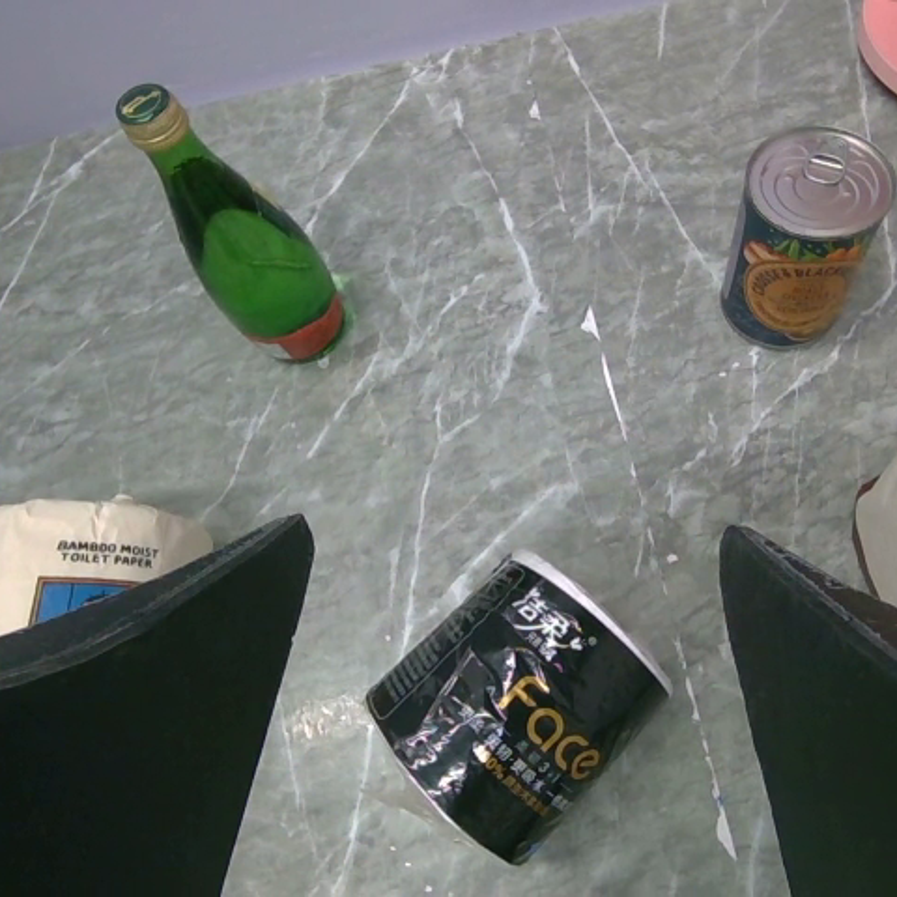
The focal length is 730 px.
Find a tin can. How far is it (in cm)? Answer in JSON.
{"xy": [819, 187], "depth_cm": 37.0}
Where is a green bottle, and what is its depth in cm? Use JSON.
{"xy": [255, 260], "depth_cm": 40.0}
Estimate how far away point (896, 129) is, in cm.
51.4
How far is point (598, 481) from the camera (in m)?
0.432
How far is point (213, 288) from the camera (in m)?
0.411
